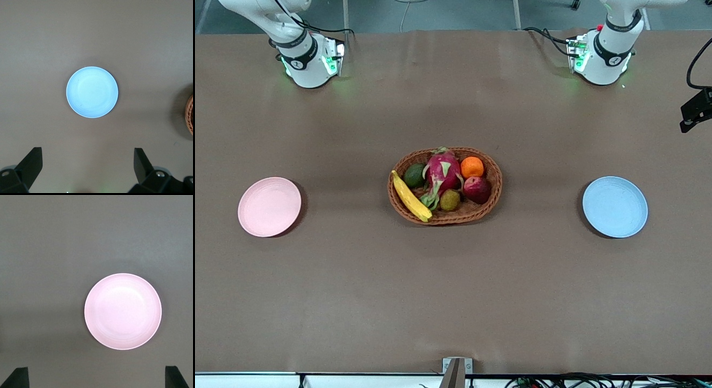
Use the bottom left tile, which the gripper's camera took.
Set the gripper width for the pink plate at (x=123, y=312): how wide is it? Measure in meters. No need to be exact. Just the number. 0.20
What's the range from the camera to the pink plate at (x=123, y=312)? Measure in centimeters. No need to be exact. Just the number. 60
